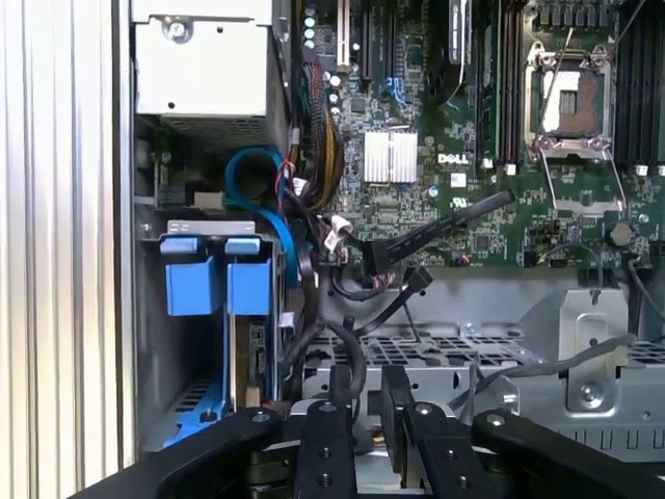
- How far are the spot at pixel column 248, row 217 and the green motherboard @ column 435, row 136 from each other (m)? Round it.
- Somewhere around 0.18 m.
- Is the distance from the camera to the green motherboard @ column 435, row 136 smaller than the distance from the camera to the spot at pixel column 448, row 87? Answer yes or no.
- No
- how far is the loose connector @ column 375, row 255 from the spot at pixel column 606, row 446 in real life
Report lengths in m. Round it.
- About 0.21 m, straight-line.
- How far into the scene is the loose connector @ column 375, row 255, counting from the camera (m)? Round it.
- It's about 0.34 m away.
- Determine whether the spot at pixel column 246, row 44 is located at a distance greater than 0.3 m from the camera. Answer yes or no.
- No
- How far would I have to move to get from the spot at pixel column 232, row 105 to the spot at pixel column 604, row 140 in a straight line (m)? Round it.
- About 0.32 m, straight-line.
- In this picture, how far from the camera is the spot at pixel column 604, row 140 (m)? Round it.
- About 0.35 m from the camera.
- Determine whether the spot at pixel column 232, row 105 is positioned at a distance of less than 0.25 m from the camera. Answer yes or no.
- Yes
